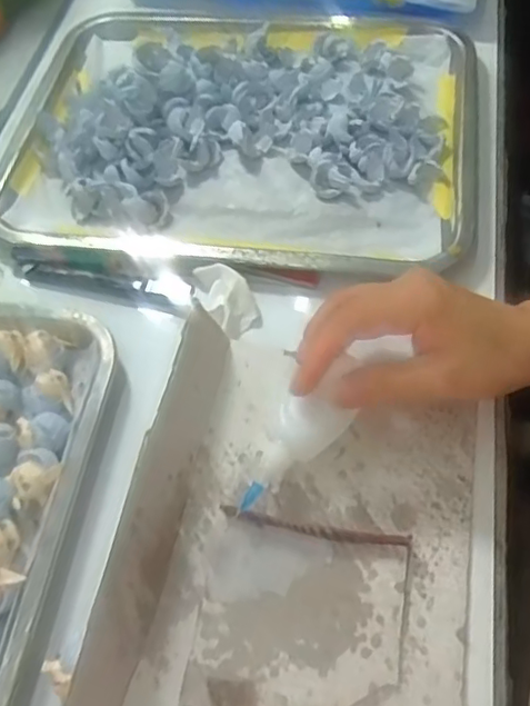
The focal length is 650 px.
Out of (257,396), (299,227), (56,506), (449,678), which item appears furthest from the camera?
(299,227)

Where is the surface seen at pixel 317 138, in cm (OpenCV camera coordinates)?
(3.9, -16.2, 47.8)

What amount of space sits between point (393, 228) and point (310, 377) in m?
0.167

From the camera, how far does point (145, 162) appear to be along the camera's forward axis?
477mm

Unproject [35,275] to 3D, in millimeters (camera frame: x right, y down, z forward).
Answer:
(-162, -55, 457)

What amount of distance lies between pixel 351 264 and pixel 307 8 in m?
0.292

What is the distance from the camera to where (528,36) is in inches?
46.94

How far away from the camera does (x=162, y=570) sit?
348 mm

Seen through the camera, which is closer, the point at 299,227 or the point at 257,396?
the point at 257,396

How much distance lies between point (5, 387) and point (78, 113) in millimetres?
233

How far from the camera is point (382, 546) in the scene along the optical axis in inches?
13.46

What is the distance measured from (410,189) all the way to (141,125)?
0.206m

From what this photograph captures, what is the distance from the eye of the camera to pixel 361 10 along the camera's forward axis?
1.799 ft

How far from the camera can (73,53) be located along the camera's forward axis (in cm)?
56.3

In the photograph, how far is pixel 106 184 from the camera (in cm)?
47.1

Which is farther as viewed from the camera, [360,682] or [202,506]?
[202,506]

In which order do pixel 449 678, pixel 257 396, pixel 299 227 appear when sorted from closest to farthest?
pixel 449 678 < pixel 257 396 < pixel 299 227

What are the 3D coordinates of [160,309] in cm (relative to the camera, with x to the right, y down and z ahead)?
(-7.0, -2.9, 43.2)

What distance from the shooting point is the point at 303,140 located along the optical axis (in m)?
0.477

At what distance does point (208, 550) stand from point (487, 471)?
160 mm

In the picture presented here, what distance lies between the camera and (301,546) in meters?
0.349

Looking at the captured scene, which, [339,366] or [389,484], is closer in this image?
[339,366]

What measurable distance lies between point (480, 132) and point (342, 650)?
0.372 meters
